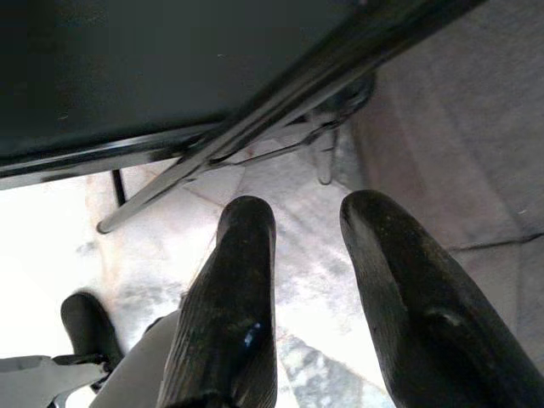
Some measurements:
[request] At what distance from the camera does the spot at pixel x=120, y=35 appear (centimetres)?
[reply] 25.2 centimetres
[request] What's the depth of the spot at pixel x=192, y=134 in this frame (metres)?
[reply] 0.255 metres
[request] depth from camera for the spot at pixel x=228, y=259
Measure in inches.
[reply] 2.6 inches
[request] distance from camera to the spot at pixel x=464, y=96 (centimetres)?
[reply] 28.3 centimetres
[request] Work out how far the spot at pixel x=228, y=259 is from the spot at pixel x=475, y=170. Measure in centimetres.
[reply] 28.6 centimetres
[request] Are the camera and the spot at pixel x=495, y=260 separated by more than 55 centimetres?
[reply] No
